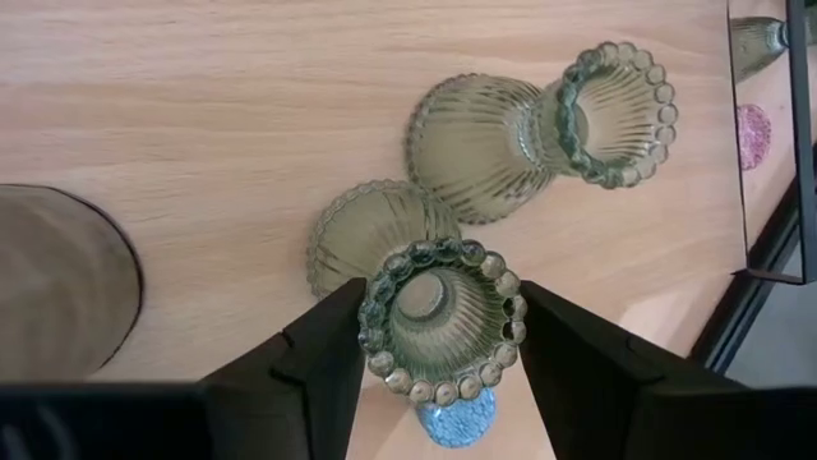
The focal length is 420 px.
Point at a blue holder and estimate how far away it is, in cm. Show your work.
Pixel: (456, 418)
Endpoints: (427, 431), (494, 412)
Size in pixels = √((494 − 427)² + (431 − 412)²) = 70 px
Actual size ≈ 5.7 cm
Depth = focal length × actual size / size in pixels = 420 × 5.7 / 70 = 34.2 cm
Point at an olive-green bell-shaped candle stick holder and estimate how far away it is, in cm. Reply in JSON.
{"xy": [439, 318], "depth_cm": 11.0}
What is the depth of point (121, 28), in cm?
15.0
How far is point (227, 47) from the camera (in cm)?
16.1
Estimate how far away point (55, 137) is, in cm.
14.7
